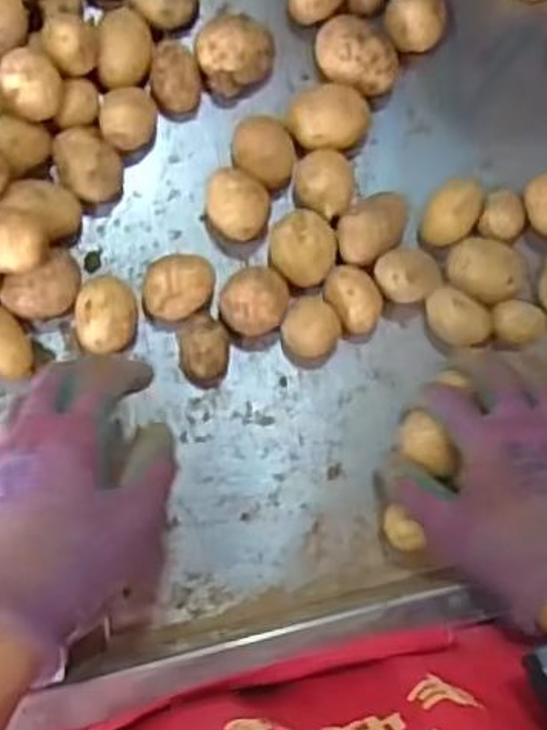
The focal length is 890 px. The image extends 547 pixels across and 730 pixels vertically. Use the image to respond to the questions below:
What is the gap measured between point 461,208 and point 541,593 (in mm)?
237

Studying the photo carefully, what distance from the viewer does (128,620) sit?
1.719 feet

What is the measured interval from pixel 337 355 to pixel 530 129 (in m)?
0.195

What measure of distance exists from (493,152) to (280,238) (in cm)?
16.1

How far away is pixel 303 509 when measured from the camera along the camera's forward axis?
54.8 centimetres

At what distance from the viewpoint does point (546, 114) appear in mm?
592

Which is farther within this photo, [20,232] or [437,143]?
[437,143]

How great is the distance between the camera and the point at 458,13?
591 millimetres

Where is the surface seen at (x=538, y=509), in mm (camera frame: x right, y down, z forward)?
(140, 77, 469)

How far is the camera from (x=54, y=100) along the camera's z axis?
504 millimetres

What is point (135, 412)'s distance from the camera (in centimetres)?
54.8

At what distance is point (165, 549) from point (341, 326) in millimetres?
174

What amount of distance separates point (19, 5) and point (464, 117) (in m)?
0.283

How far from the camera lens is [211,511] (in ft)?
1.787

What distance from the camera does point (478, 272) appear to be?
556mm

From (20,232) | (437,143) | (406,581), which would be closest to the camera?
(20,232)

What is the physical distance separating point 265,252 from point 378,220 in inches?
2.93

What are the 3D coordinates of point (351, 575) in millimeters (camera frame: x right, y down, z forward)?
(48, 131, 544)

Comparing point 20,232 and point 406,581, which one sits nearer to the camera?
point 20,232

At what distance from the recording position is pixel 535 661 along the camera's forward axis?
15.50 inches

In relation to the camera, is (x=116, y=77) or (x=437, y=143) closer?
(x=116, y=77)

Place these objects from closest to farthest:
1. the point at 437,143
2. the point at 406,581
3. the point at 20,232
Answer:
the point at 20,232
the point at 406,581
the point at 437,143

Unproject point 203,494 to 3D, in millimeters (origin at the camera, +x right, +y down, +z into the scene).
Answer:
(-43, 80, 546)
